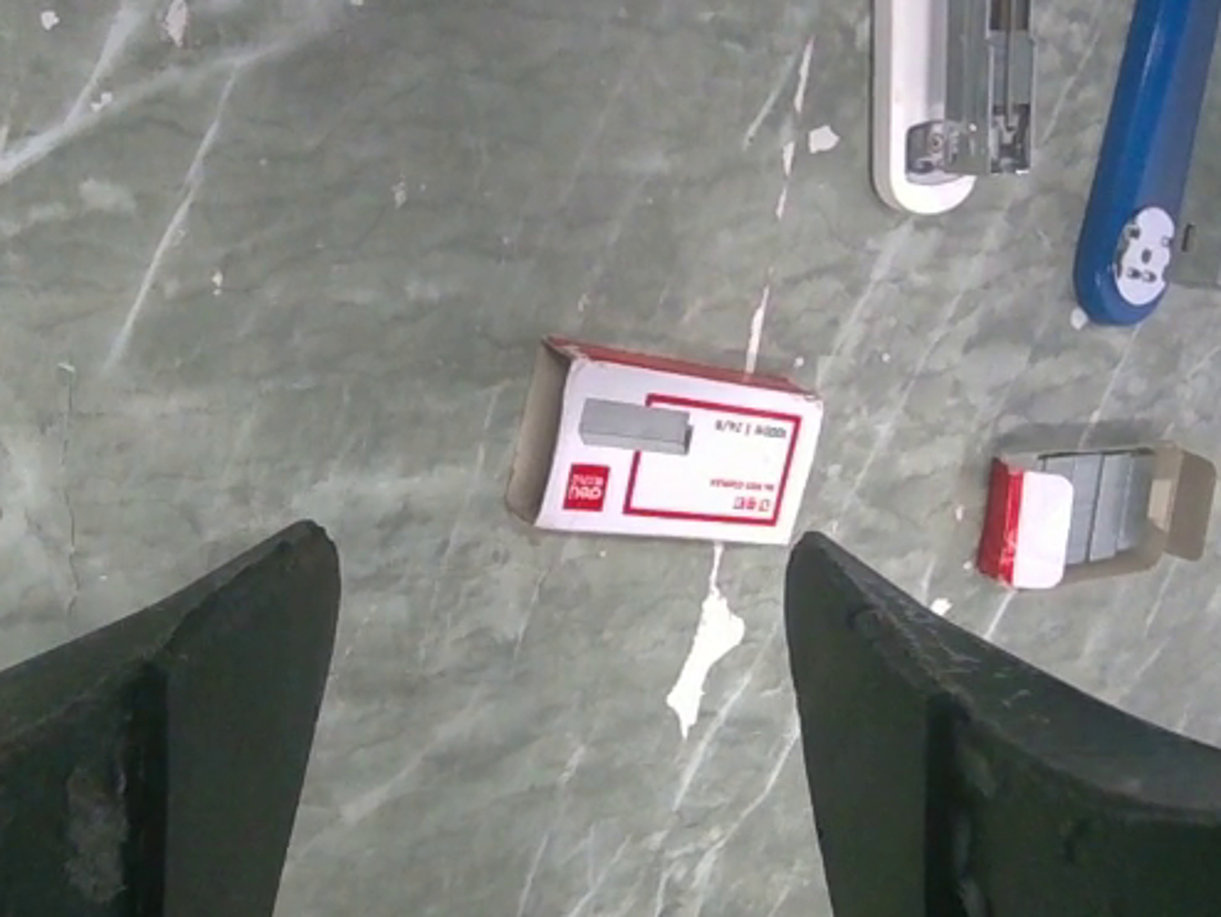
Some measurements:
Q1. From the image, estimate how long the red-and-white box located at (666, 443) really is. No need to be exact.
A1. approx. 7 cm

Q2. Planning a pinch grasp on the red-and-white box located at (666, 443): how wide is it? No need to be exact.
A2. approx. 4 cm

